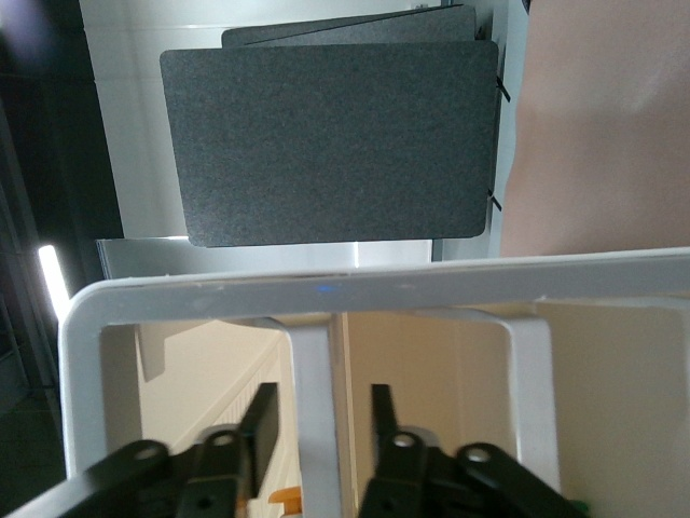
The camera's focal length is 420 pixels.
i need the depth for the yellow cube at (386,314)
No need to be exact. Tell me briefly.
I don't see any yellow cube in this image.
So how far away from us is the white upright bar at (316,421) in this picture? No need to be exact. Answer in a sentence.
Seen from the camera, the white upright bar at (316,421) lies at a depth of 12 cm.
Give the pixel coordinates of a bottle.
I don't see any bottle in this image.
